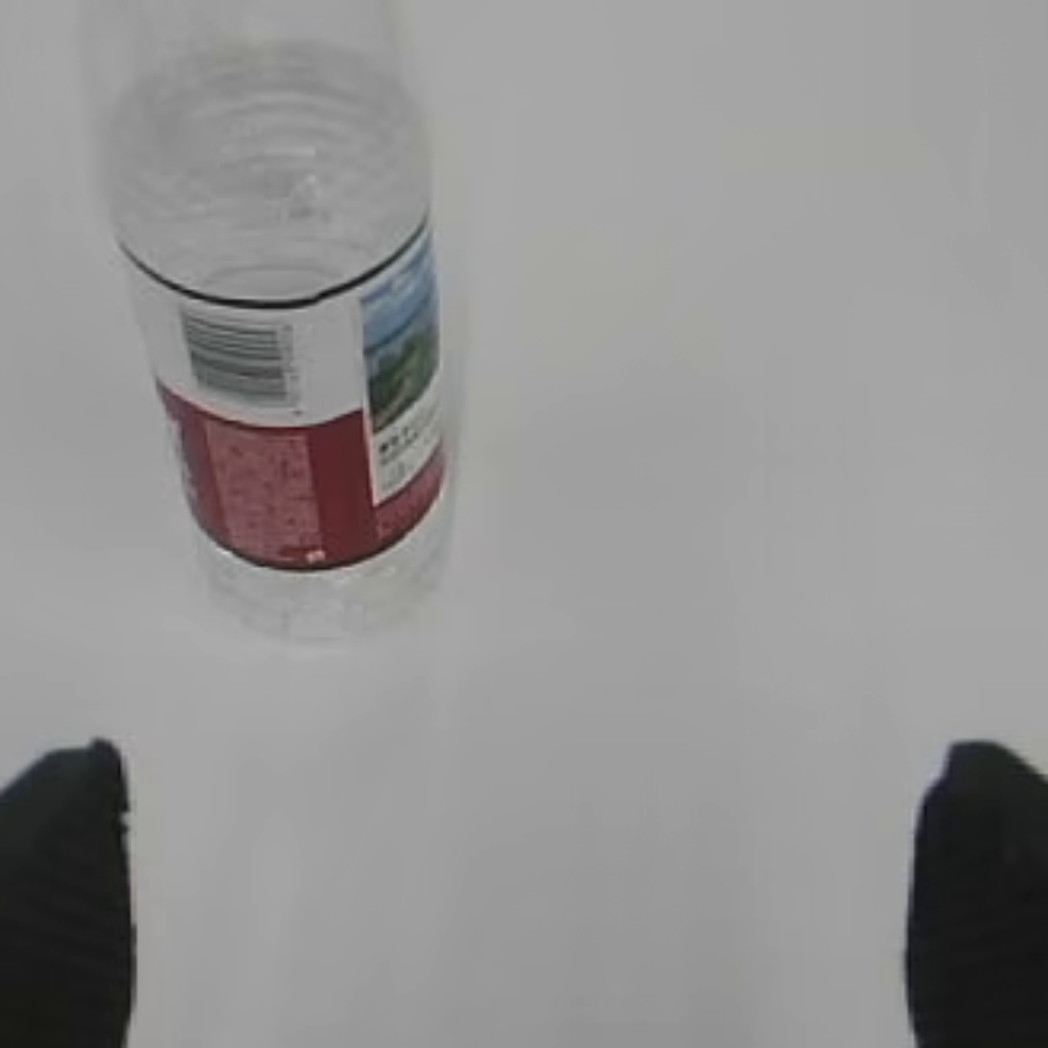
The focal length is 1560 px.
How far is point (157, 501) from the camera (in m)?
0.416
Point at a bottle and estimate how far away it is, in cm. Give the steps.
Pixel: (259, 144)
Edges: (113, 218), (427, 166)
Size in pixels = √((427 − 113)² + (218 − 166)²) = 318 px
True size ≈ 6.0 cm
Distance = focal length × true size / size in pixels = 1560 × 6.0 / 318 = 29.4 cm
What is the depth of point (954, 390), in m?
0.447
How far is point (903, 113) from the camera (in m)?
0.522
